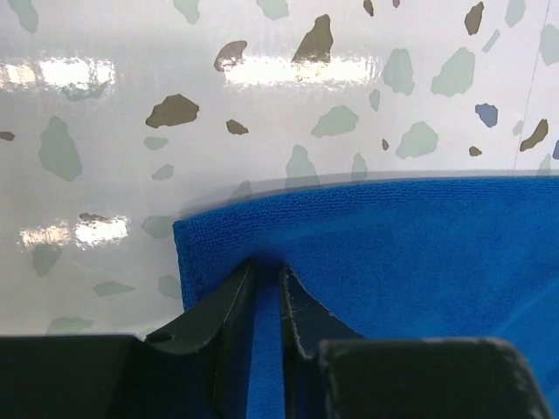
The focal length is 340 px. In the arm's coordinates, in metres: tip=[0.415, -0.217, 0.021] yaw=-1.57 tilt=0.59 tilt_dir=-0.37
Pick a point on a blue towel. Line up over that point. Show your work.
Blue towel: pixel (414, 257)
Spot straight below the gripper: (265, 267)
Offset right in the image ~ 0.076 m
Offset up in the image ~ -0.004 m
Image right, in the arm's axes = (cos(yaw), sin(yaw)) = (cos(-1.57), sin(-1.57)) = (0.001, -1.000)
Image up, in the arm's axes = (-sin(yaw), cos(yaw)) = (1.000, 0.001)
Move = offset right * image right + offset up * image up = 0.076 * (0.001, -1.000) + (-0.004) * (1.000, 0.001) = (-0.004, -0.076) m
Target = tip + move = (0.415, -0.217) + (-0.004, -0.076) = (0.411, -0.293) m
Length of the move = sqrt((-0.004)**2 + (-0.076)**2) = 0.076 m
Lined up before moving (within 0.02 m)? 0.076 >= 0.02, so no
